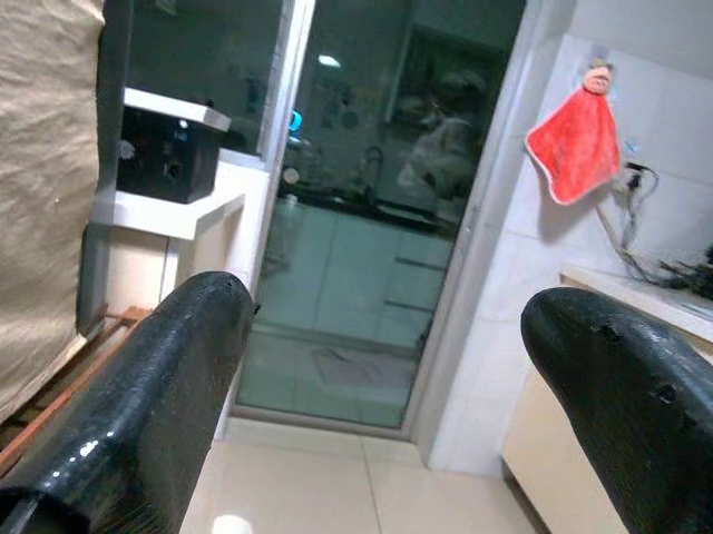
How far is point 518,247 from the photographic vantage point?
114.2 cm

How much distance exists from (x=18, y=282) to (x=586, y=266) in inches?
46.17

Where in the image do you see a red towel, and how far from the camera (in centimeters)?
(575, 132), 103.6 centimeters

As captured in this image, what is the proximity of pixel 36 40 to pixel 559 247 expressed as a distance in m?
1.115

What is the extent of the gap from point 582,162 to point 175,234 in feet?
2.914

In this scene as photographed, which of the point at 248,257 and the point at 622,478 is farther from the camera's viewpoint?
the point at 248,257

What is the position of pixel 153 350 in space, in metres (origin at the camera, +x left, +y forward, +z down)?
(0.029, 0.065, 0.013)

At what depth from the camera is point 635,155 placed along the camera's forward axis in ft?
3.544

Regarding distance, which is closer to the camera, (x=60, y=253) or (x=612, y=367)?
(x=612, y=367)

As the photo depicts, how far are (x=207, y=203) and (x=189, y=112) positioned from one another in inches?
6.78

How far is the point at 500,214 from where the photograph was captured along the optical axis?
3.749 feet

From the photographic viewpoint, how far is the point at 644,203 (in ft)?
3.622

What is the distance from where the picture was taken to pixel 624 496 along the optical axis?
73 millimetres

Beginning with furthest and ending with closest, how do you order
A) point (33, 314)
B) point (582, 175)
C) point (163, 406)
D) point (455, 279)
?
1. point (455, 279)
2. point (582, 175)
3. point (33, 314)
4. point (163, 406)

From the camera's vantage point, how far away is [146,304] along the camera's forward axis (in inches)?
27.13

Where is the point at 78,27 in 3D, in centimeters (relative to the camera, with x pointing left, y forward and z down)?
(23.2, 38.0, -19.5)

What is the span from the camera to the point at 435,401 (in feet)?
4.244

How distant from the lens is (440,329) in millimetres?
1301

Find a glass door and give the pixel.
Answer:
[357, 221]
